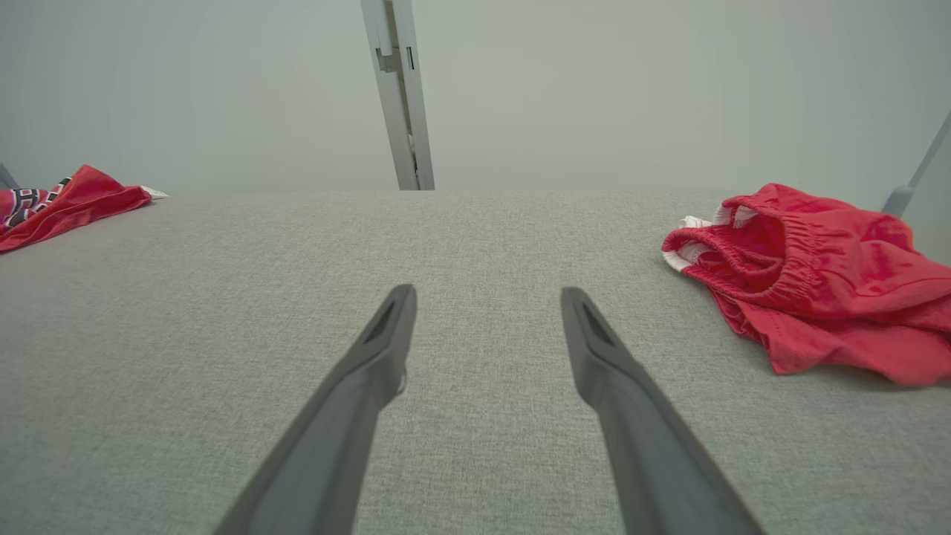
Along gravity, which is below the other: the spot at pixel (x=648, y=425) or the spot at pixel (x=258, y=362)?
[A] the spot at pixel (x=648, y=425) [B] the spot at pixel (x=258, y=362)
[B] the spot at pixel (x=258, y=362)
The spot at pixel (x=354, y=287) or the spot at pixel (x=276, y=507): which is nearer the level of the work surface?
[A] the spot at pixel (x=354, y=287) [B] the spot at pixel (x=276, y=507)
[A] the spot at pixel (x=354, y=287)
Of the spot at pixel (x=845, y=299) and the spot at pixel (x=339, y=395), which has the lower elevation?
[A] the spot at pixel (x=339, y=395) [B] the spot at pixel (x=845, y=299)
[B] the spot at pixel (x=845, y=299)
